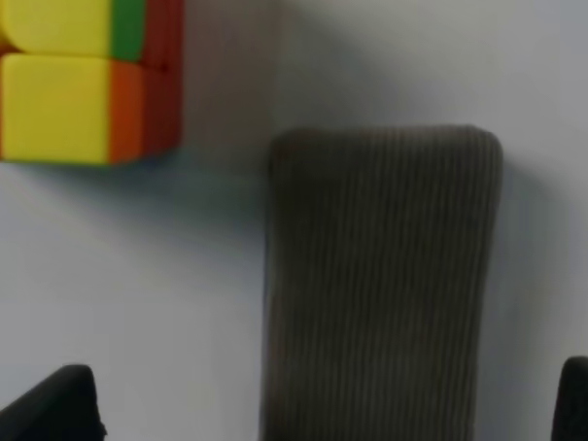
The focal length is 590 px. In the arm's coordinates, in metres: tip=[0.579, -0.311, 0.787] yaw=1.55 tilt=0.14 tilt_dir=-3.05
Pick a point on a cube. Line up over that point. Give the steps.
Cube: at (88, 74)
Going straight down, the gripper lands at: (319, 296)
Offset right in the picture ~ -0.044 m
Offset up in the picture ~ 0.058 m
Picture right, in the arm's axes = (cos(yaw), sin(yaw)) = (cos(1.55), sin(1.55)) = (0.021, 1.000)
Picture up, in the arm's axes = (-sin(yaw), cos(yaw)) = (-1.000, 0.021)
Move = offset right * picture right + offset up * picture up = -0.044 * (0.021, 1.000) + 0.058 * (-1.000, 0.021) = (-0.059, -0.043) m
Target = tip + move = (0.579, -0.311) + (-0.059, -0.043) = (0.520, -0.354) m
Distance to move = sqrt((-0.059)**2 + (-0.043)**2) = 0.073 m
Lined up already (within 0.02 m)? 0.073 >= 0.02, so no
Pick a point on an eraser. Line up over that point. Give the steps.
Eraser: at (379, 285)
Going straight down, the gripper lands at: (319, 296)
Offset right in the picture ~ 0.016 m
Offset up in the picture ~ 0.003 m
Picture right, in the arm's axes = (cos(yaw), sin(yaw)) = (cos(1.55), sin(1.55)) = (0.021, 1.000)
Picture up, in the arm's axes = (-sin(yaw), cos(yaw)) = (-1.000, 0.021)
Move = offset right * picture right + offset up * picture up = 0.016 * (0.021, 1.000) + 0.003 * (-1.000, 0.021) = (-0.003, 0.016) m
Target = tip + move = (0.579, -0.311) + (-0.003, 0.016) = (0.576, -0.295) m
Distance to move = sqrt((-0.003)**2 + 0.016**2) = 0.016 m
Lined up already (within 0.02 m)? 0.016 < 0.02, so yes
